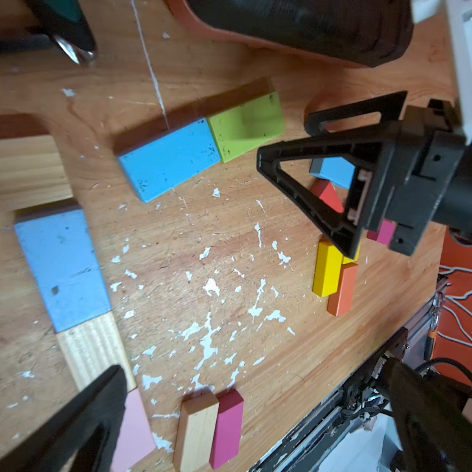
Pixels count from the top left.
can u tell if the pink block @ (226, 445) is left or right of gripper

left

left or right of the jaws: the wood block @ (197, 423)

left

If I'm the end effector, what's the offset to the green block @ (252, 123) from my fingertips? Measure in mm. Leave out the unit. Count right and up and forward as positive.

-4, 65, 140

Work out how far the gripper fingertips are from the light blue block @ (333, 169). Measure in mm. Leave out the unit.

206

How far forward along the tool axis does the wood block @ (197, 423) sit relative to the gripper's fingertips? Measure in mm. Leave out the unit.

66

Is the pink block @ (226, 445) beyond where the jaws end up after a 30 millimeters advance along their pointing direction? Reply YES or NO.

YES

